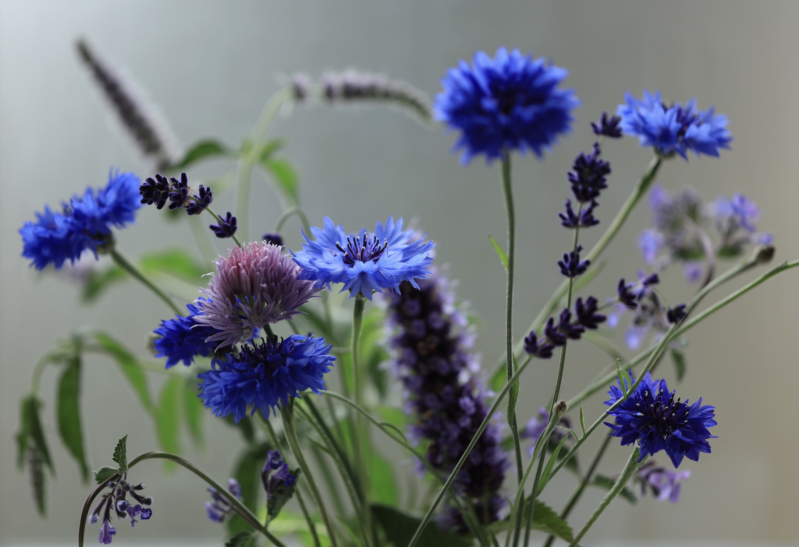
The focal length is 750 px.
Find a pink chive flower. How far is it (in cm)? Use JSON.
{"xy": [252, 293], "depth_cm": 21.0}
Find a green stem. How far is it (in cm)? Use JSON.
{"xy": [509, 305], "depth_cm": 22.2}
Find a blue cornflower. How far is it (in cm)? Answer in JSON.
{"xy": [505, 103], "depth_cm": 21.7}
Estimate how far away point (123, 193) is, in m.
0.28
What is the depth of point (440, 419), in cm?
29.7
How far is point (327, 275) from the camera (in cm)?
20.9
